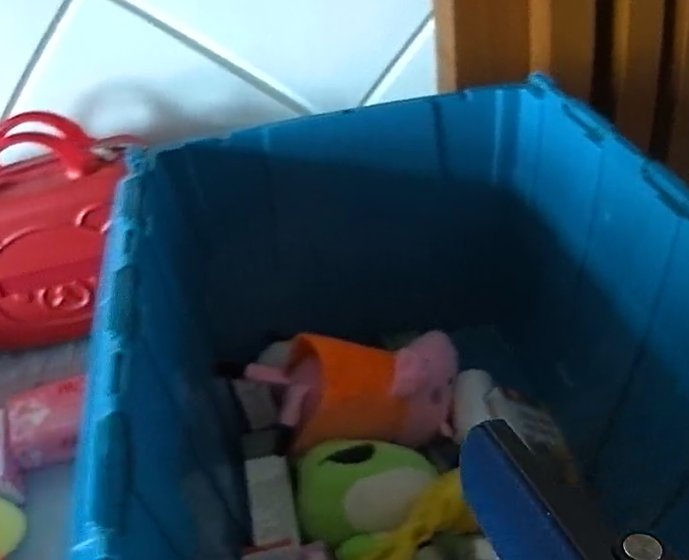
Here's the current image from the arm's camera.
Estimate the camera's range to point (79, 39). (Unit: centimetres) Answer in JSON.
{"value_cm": 64.3}
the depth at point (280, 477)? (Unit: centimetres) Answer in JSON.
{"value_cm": 47.1}
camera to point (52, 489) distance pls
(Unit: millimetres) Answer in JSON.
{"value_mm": 553}
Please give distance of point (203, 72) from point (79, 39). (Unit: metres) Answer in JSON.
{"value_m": 0.172}
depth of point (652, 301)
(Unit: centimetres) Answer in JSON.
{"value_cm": 41.3}
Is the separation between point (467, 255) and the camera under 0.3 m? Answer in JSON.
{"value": false}
